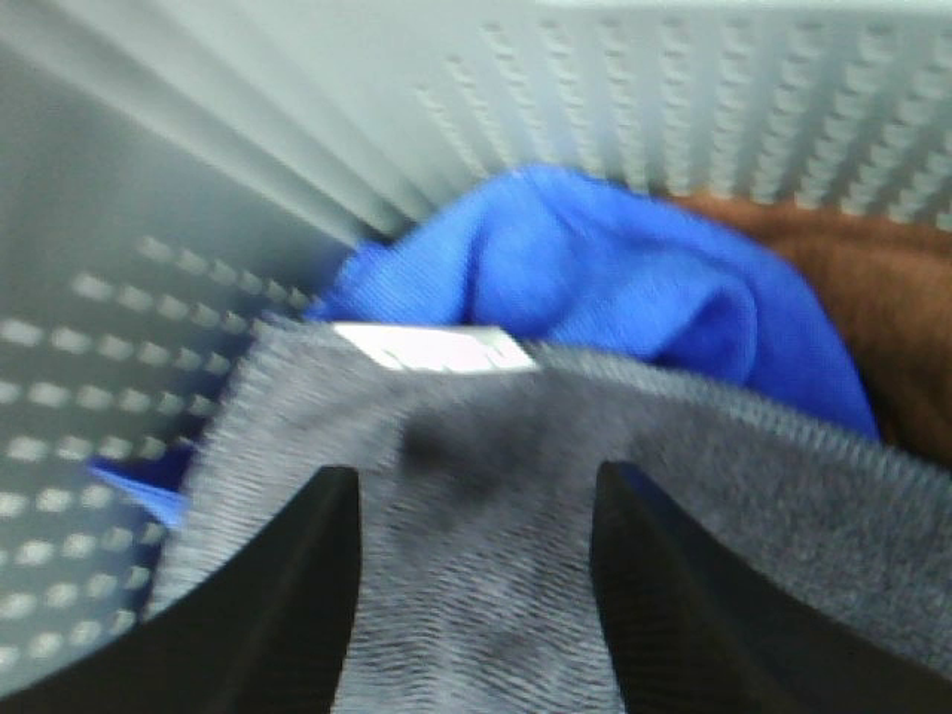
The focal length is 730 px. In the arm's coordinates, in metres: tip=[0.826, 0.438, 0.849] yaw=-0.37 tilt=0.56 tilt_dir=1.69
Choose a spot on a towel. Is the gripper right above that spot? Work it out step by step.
Towel: pixel (491, 521)
Where the gripper would land: (509, 499)
Gap right in the picture ≈ -0.005 m
Gap up in the picture ≈ -0.005 m
Picture right, in the arm's axes = (cos(yaw), sin(yaw)) = (cos(-0.37), sin(-0.37)) = (0.932, -0.362)
Picture up, in the arm's axes = (-sin(yaw), cos(yaw)) = (0.362, 0.932)
Move = gap right × picture right + gap up × picture up = -0.005 × (0.932, -0.362) + (-0.005) × (0.362, 0.932) = (-0.006, -0.003) m
Target = tip + move = (0.826, 0.438) + (-0.006, -0.003) = (0.820, 0.435) m
Length of the move = √((-0.006)² + (-0.003)²) = 0.007 m
Lined up (within 0.02 m)? 0.007 < 0.02, so yes
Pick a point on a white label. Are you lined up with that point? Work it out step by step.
White label: pixel (433, 348)
Where the gripper would land: (509, 499)
Gap right in the picture ≈ -0.015 m
Gap up in the picture ≈ 0.030 m
Picture right, in the arm's axes = (cos(yaw), sin(yaw)) = (cos(-0.37), sin(-0.37)) = (0.932, -0.362)
Picture up, in the arm's axes = (-sin(yaw), cos(yaw)) = (0.362, 0.932)
Move = gap right × picture right + gap up × picture up = -0.015 × (0.932, -0.362) + 0.030 × (0.362, 0.932) = (-0.003, 0.033) m
Target = tip + move = (0.826, 0.438) + (-0.003, 0.033) = (0.823, 0.471) m
Length of the move = √((-0.003)² + 0.033²) = 0.033 m
Lined up (within 0.02 m)? 0.033 ≥ 0.02, so no
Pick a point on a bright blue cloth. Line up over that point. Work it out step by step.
Bright blue cloth: pixel (624, 283)
Where the gripper would land: (509, 499)
Gap right in the picture ≈ 0.022 m
Gap up in the picture ≈ 0.045 m
Picture right, in the arm's axes = (cos(yaw), sin(yaw)) = (cos(-0.37), sin(-0.37)) = (0.932, -0.362)
Picture up, in the arm's axes = (-sin(yaw), cos(yaw)) = (0.362, 0.932)
Move = gap right × picture right + gap up × picture up = 0.022 × (0.932, -0.362) + 0.045 × (0.362, 0.932) = (0.037, 0.034) m
Target = tip + move = (0.826, 0.438) + (0.037, 0.034) = (0.863, 0.472) m
Length of the move = √(0.037² + 0.034²) = 0.050 m
Lined up already (within 0.02 m)? 0.050 ≥ 0.02, so no
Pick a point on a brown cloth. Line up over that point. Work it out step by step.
Brown cloth: pixel (862, 283)
Where the gripper would land: (509, 499)
Gap right in the picture ≈ 0.074 m
Gap up in the picture ≈ 0.048 m
Picture right, in the arm's axes = (cos(yaw), sin(yaw)) = (cos(-0.37), sin(-0.37)) = (0.932, -0.362)
Picture up, in the arm's axes = (-sin(yaw), cos(yaw)) = (0.362, 0.932)
Move = gap right × picture right + gap up × picture up = 0.074 × (0.932, -0.362) + 0.048 × (0.362, 0.932) = (0.086, 0.018) m
Target = tip + move = (0.826, 0.438) + (0.086, 0.018) = (0.912, 0.456) m
Length of the move = √(0.086² + 0.018²) = 0.088 m
Lined up already (within 0.02 m)? 0.088 ≥ 0.02, so no
